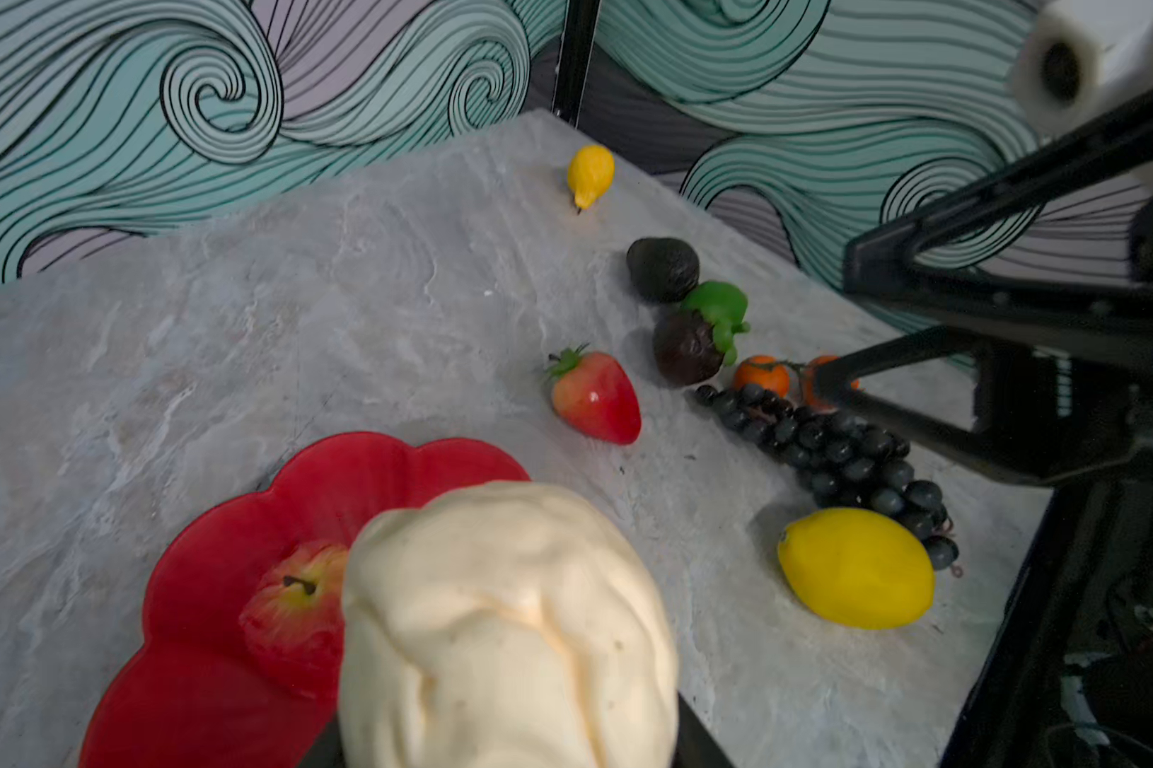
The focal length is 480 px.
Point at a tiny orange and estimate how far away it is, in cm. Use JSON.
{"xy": [760, 370], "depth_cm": 39.9}
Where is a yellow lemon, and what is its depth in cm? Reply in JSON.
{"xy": [590, 167], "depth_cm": 53.7}
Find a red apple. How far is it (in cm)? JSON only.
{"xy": [293, 612], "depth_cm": 22.5}
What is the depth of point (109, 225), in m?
0.47
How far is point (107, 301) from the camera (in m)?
0.41
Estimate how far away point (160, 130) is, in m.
0.45
